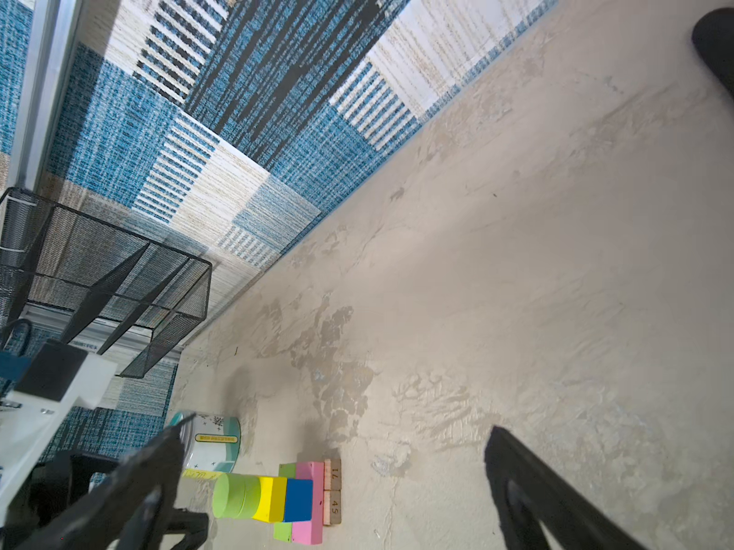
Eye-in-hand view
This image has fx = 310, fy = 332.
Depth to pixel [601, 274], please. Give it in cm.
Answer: 23.0 cm
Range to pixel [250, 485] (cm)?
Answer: 26.3 cm
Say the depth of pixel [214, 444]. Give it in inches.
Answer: 16.6 in
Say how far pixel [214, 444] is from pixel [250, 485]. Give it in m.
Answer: 0.202 m
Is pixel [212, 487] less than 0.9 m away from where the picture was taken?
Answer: Yes
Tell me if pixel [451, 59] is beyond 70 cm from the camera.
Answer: No
